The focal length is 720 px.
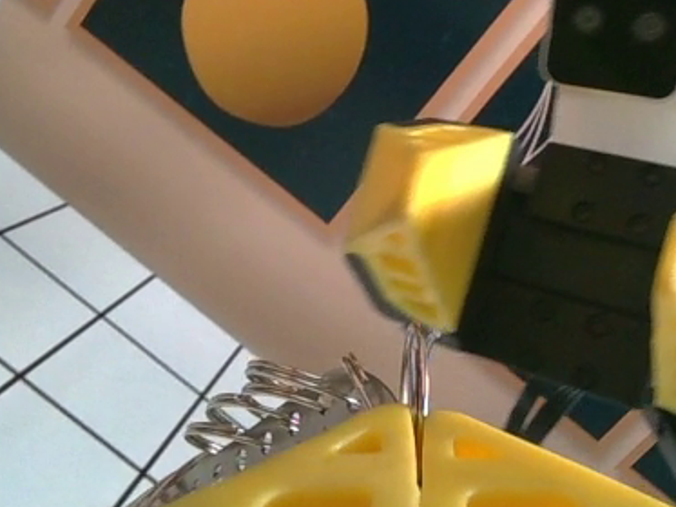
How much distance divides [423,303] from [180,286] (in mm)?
597

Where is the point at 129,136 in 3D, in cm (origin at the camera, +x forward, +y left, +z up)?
(72.3, 20.5, 11.7)

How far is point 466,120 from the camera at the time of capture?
0.654m

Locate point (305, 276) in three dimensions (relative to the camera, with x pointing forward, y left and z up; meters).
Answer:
(0.728, 0.031, -0.021)

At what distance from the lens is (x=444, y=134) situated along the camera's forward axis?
0.174 m

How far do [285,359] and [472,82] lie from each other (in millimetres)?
338

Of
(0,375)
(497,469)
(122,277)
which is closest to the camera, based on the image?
(497,469)

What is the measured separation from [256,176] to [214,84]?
0.319 feet

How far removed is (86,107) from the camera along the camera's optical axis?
723 millimetres

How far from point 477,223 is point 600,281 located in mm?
44

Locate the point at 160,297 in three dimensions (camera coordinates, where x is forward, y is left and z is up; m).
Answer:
(0.644, 0.152, -0.037)

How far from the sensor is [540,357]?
20.3 cm

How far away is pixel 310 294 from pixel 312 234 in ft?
0.204

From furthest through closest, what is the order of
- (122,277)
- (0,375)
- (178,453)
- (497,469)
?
1. (122,277)
2. (178,453)
3. (0,375)
4. (497,469)

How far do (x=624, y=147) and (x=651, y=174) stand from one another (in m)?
0.011

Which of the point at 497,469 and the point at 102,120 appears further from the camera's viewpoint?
the point at 102,120

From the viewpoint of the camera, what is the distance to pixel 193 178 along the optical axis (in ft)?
2.366

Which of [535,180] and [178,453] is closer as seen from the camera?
[535,180]

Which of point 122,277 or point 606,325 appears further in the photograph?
point 122,277

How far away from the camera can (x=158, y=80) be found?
701 mm

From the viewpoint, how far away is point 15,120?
741 millimetres

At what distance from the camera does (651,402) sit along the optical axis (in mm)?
189

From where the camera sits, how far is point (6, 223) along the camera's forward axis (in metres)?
0.588
